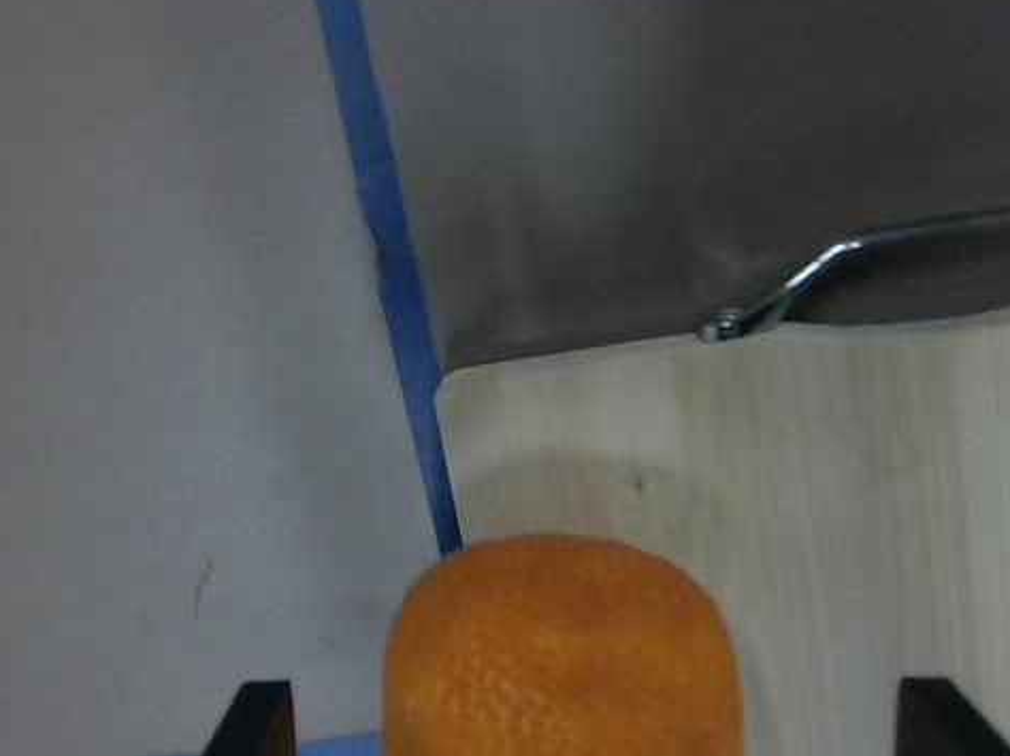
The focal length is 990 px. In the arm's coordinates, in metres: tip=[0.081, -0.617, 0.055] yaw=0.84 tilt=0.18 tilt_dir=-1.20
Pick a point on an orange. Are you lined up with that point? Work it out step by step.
Orange: pixel (563, 688)
Going straight down, the gripper lands at: (587, 704)
Gap right in the picture ≈ -0.004 m
Gap up in the picture ≈ 0.003 m
Picture right, in the arm's axes = (cos(yaw), sin(yaw)) = (cos(0.84), sin(0.84)) = (0.667, 0.745)
Picture up, in the arm's axes = (-sin(yaw), cos(yaw)) = (-0.745, 0.667)
Move = gap right × picture right + gap up × picture up = -0.004 × (0.667, 0.745) + 0.003 × (-0.745, 0.667) = (-0.005, -0.001) m
New position = tip + move = (0.081, -0.617) + (-0.005, -0.001) = (0.076, -0.618) m
Length of the move = √((-0.005)² + (-0.001)²) = 0.005 m
Lined up (within 0.02 m)? 0.005 < 0.02, so yes
